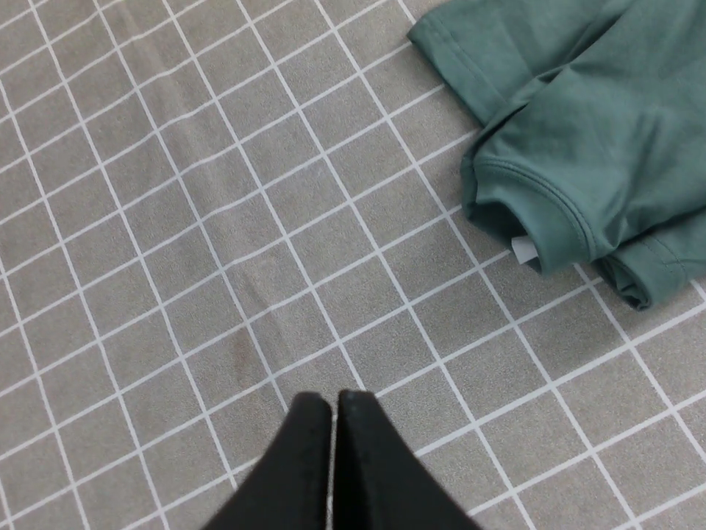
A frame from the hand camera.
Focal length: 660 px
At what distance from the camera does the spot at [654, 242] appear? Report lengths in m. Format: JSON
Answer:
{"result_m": 0.35}
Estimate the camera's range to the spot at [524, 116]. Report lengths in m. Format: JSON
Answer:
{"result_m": 0.39}
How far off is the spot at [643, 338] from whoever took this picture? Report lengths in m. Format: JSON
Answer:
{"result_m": 0.38}
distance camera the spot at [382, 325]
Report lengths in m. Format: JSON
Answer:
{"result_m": 0.40}
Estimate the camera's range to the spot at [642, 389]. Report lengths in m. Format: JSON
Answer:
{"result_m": 0.37}
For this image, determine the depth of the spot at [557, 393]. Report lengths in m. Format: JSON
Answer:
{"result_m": 0.38}
